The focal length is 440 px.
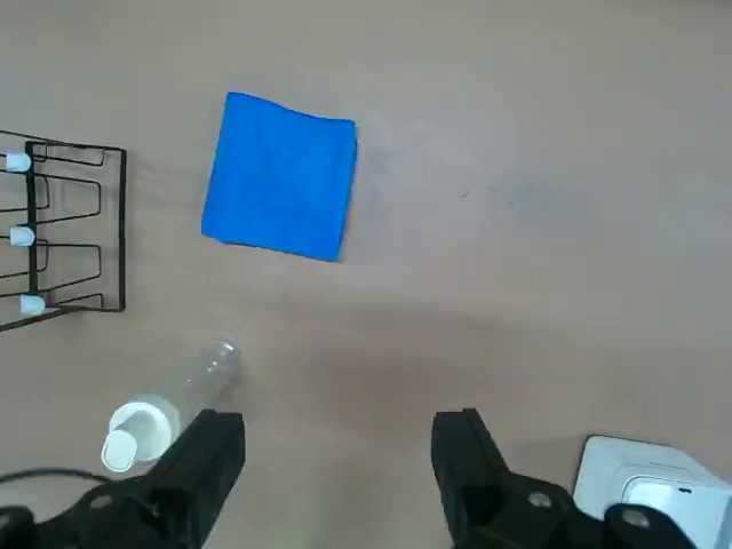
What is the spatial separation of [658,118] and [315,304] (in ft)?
1.73

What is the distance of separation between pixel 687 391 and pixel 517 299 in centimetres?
28.5

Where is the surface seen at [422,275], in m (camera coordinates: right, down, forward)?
(0.074, -0.006, 0.618)

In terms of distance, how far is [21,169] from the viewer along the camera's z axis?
0.48 metres

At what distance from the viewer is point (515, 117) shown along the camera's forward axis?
588mm

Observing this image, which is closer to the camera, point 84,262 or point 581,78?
point 581,78

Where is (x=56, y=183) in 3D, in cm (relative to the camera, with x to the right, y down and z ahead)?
(-43.7, -13.4, 61.2)

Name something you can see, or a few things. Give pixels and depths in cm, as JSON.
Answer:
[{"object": "bin", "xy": [652, 490], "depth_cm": 52.6}]

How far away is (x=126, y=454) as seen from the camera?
0.39m

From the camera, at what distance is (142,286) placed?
2.063 ft

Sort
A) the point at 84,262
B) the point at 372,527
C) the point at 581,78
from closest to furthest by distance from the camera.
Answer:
the point at 581,78 → the point at 84,262 → the point at 372,527

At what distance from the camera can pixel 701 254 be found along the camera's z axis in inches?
23.87

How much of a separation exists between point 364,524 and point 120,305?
486 mm

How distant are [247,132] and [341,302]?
0.841 feet

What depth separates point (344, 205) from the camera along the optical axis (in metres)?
0.57

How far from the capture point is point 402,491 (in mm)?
660

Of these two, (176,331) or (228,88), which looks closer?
(228,88)

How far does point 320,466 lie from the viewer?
25.92 inches
